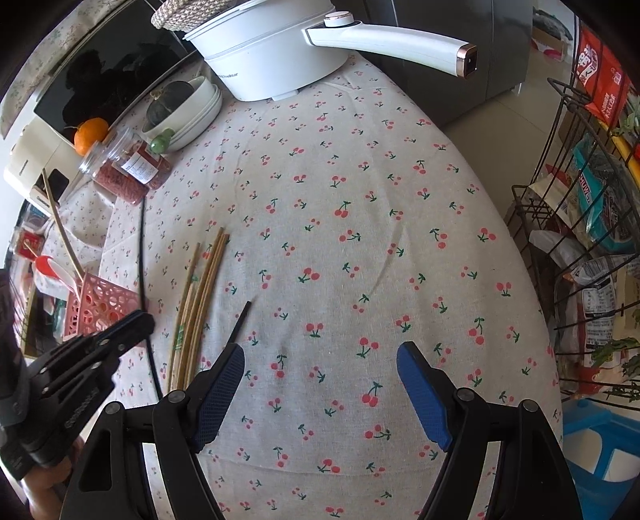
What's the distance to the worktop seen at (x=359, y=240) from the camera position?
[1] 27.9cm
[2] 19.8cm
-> 2
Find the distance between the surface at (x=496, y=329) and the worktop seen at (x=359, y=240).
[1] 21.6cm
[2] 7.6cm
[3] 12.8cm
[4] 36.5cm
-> 3
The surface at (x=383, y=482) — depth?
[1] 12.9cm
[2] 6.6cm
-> 1
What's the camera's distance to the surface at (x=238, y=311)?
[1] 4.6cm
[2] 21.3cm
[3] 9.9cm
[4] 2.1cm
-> 2
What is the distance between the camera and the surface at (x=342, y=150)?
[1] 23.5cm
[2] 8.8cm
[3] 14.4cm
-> 1
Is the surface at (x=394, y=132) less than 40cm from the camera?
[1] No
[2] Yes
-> 2
